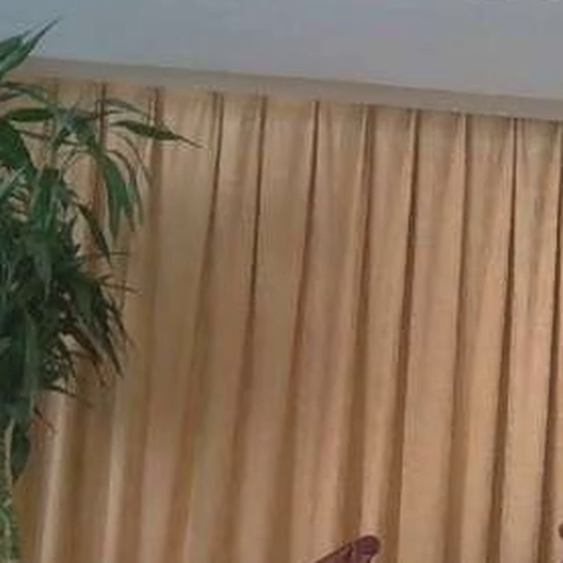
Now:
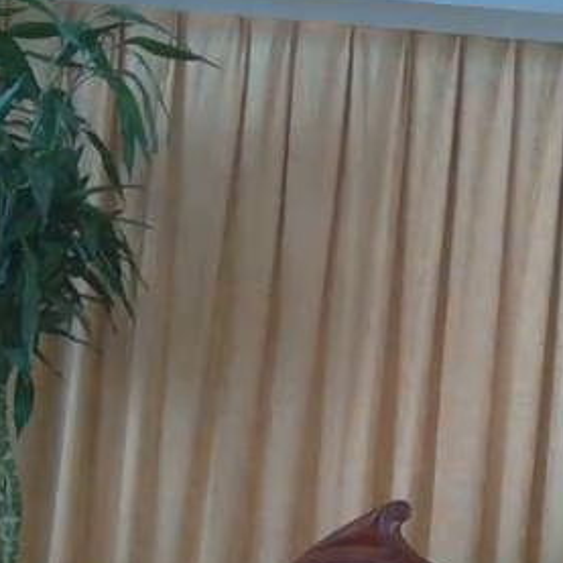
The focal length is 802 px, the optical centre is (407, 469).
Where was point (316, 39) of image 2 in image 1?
[283, 114]
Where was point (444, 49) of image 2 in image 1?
[400, 122]
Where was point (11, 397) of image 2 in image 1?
[8, 448]
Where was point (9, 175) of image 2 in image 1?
[10, 248]
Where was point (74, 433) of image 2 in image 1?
[60, 479]
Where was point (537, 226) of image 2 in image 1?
[489, 281]
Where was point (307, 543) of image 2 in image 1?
out of view
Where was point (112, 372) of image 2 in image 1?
[96, 421]
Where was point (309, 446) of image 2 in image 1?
[283, 486]
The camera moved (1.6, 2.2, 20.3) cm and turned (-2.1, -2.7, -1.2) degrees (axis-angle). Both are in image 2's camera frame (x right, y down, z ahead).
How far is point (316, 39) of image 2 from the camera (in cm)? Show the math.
In image 1: (283, 114)
Lens distortion: small
Corrected for the turn = (283, 114) rotated by (2.1, 2.7, 1.2) degrees = (327, 78)
Parallax in y = 78 - 39 = 39 px
Pixels from centre = 78 - 469 = -391 px
Depth = (focal length * move down - pixels from centre * move ahead) / parallax = (802 * 2.2 - (-391) * 20.3) / 39 = (1764.4 - (-7937.3)) / 39 = 9701.7 / 39 = 248.8 cm
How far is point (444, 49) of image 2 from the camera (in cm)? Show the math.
In image 1: (400, 122)
Lens distortion: small
Corrected for the turn = (400, 122) rotated by (2.1, 2.7, 1.2) degrees = (446, 87)
Parallax in y = 87 - 49 = 38 px
Pixels from centre = 87 - 469 = -382 px
Depth = (focal length * move down - pixels from centre * move ahead) / parallax = (802 * 2.2 - (-382) * 20.3) / 38 = (1764.4 - (-7754.6)) / 38 = 9519 / 38 = 250.5 cm
